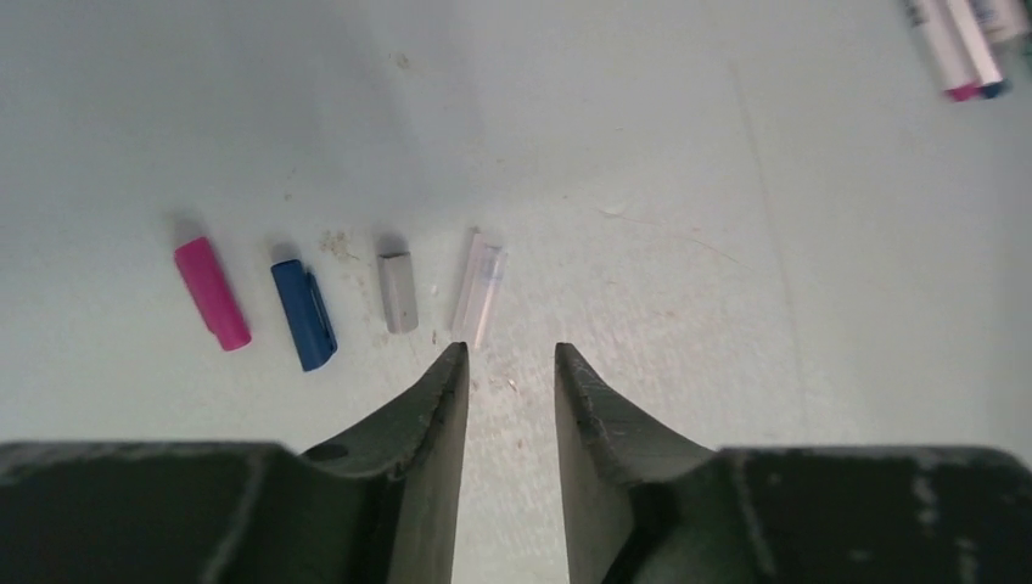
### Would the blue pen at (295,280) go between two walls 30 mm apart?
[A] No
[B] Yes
[B]

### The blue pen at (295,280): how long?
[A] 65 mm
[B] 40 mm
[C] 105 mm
[B]

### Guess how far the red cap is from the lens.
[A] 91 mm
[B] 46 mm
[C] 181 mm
[C]

